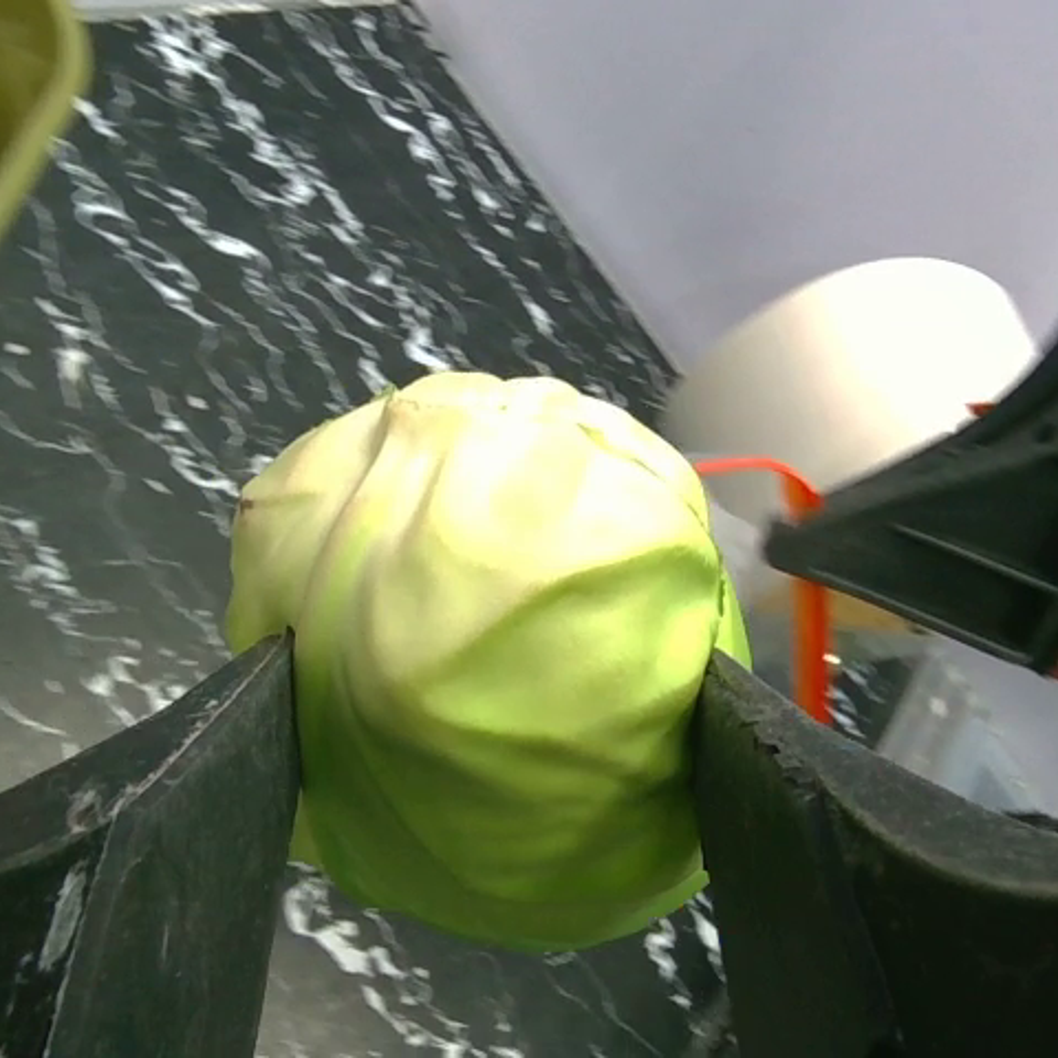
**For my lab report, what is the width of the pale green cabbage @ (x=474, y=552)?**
~7 centimetres

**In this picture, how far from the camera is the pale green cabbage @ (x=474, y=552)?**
~12 centimetres

